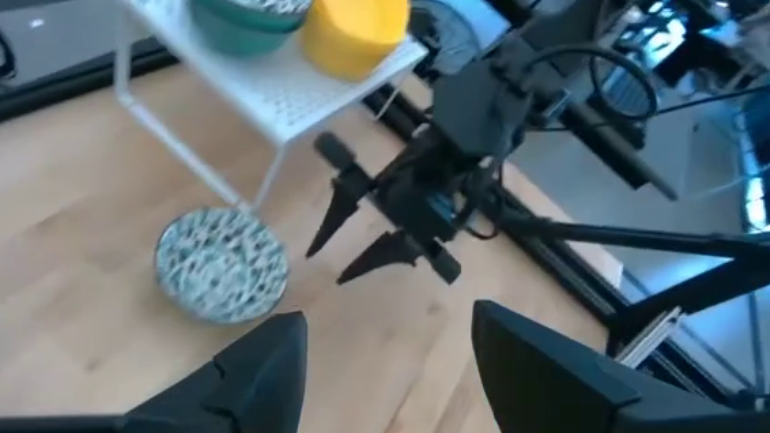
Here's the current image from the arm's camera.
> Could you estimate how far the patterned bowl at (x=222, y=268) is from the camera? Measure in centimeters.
40.3cm.
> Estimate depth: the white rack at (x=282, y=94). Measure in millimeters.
426mm.
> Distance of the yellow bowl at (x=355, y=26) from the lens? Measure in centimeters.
42.8cm.
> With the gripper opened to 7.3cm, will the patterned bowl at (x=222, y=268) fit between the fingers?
Nope.
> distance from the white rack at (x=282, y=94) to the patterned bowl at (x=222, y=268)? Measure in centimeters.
17.6cm.
